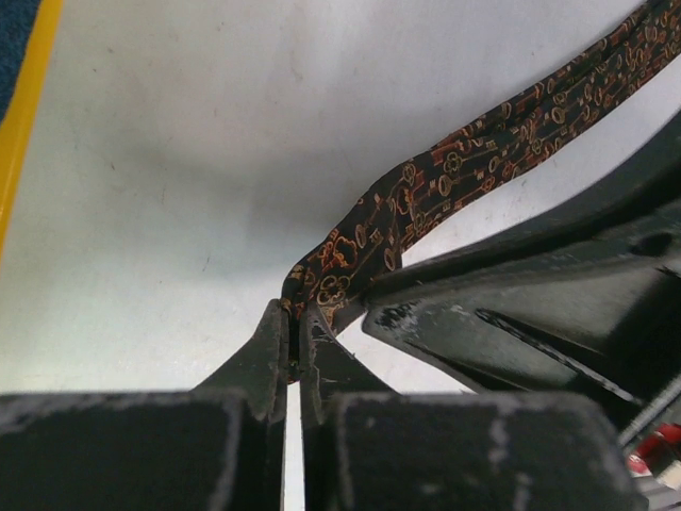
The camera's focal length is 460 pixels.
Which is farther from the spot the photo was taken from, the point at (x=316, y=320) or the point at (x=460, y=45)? It's the point at (x=460, y=45).
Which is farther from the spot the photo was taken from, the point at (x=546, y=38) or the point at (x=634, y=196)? It's the point at (x=546, y=38).
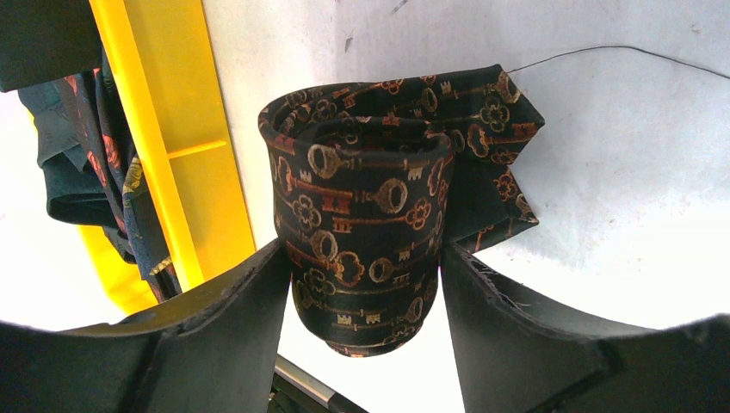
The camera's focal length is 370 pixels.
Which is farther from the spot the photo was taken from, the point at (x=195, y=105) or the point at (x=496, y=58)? It's the point at (x=195, y=105).
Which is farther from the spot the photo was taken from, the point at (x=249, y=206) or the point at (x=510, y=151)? It's the point at (x=249, y=206).
